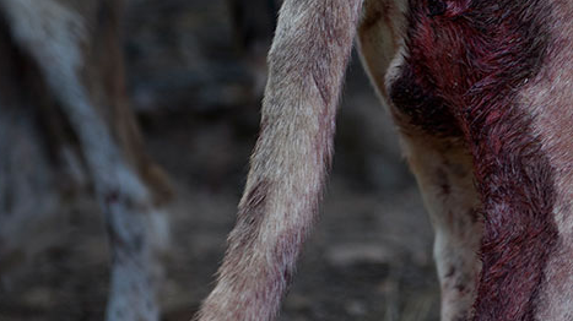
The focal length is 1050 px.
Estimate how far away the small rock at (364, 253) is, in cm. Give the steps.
Opposite edges: (325, 257), (393, 251)
Real size ≈ 25.5 cm
Size in the image = √((393 - 325)² + (257 - 251)²) = 68 px
Depth = focal length × real size / size in the image = 1050 × 25.5 / 68 = 393.8 cm
